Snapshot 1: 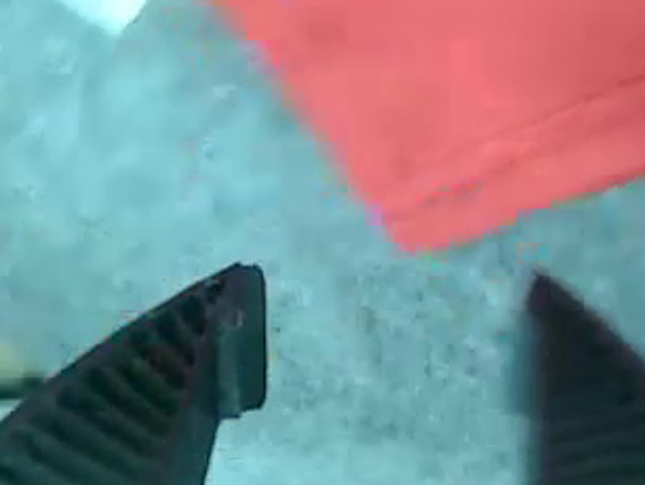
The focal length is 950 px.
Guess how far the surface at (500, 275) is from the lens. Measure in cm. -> The surface at (500, 275) sits about 19.6 centimetres away.
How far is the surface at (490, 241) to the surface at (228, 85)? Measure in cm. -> Looks like 6.1 centimetres.
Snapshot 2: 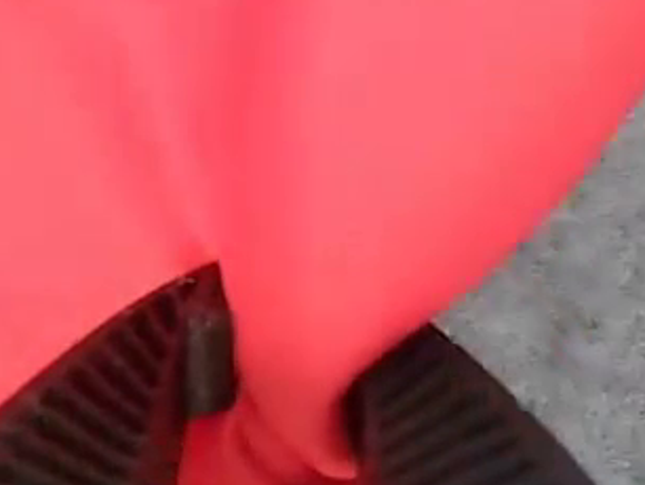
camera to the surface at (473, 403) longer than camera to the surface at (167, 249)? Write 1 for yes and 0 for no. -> 0
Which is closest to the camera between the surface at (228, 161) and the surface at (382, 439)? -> The surface at (382, 439) is nearer the lens.
